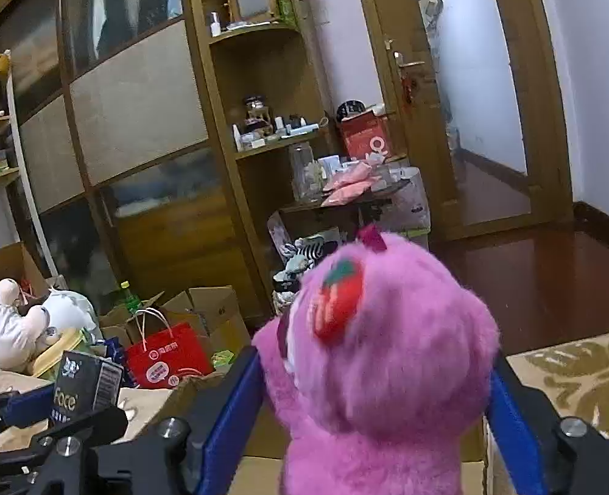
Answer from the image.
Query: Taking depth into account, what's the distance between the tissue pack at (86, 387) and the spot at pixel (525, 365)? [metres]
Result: Somewhere around 0.373 m.
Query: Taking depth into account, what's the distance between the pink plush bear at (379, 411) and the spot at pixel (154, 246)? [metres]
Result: Somewhere around 1.641 m.
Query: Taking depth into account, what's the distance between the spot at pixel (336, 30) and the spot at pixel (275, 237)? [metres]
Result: Somewhere around 1.047 m.
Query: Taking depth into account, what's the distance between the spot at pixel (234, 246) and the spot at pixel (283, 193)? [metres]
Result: Somewhere around 0.292 m.
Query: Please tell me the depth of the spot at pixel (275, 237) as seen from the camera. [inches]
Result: Approximately 58.8 in.
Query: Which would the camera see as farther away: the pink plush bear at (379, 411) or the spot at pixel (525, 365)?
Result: Looks like the spot at pixel (525, 365).
